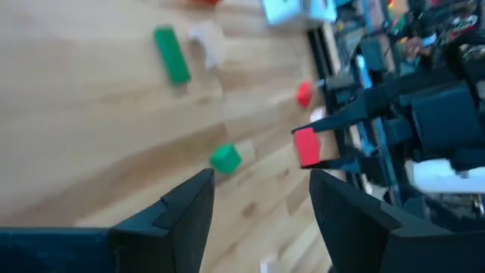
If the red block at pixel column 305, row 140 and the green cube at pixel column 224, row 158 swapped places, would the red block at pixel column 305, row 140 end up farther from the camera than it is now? yes
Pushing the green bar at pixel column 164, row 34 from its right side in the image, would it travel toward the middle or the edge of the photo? the edge
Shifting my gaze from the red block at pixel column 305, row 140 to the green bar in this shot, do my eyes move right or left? left
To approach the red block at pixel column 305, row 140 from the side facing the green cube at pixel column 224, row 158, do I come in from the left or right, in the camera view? left
